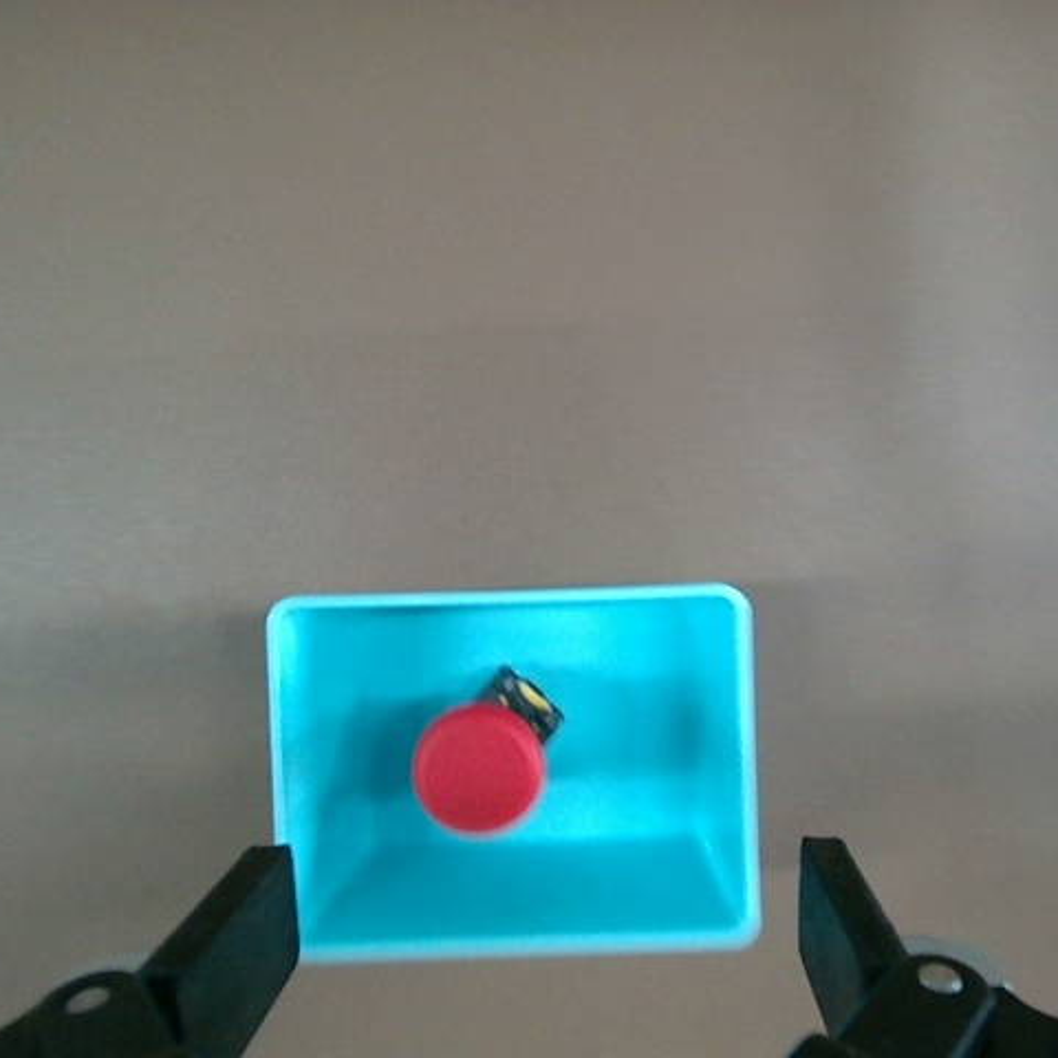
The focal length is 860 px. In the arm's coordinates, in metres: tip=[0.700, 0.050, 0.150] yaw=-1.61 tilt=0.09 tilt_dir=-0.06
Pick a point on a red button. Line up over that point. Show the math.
Red button: at (479, 765)
Spot straight below the gripper: (579, 702)
Gap right in the picture: about -0.027 m
Gap up in the picture: about -0.002 m
Picture right, in the arm's axes = (cos(yaw), sin(yaw)) = (cos(-1.61), sin(-1.61)) = (-0.039, -0.999)
Picture up, in the arm's axes = (-sin(yaw), cos(yaw)) = (0.999, -0.039)
Move = gap right * picture right + gap up * picture up = -0.027 * (-0.039, -0.999) + (-0.002) * (0.999, -0.039) = (-0.001, 0.027) m
Goal = tip + move = (0.700, 0.050) + (-0.001, 0.027) = (0.699, 0.077) m
Distance to move = sqrt((-0.001)^2 + 0.027^2) = 0.027 m
Lined up before moving (within 0.02 m)? 0.027 >= 0.02, so no
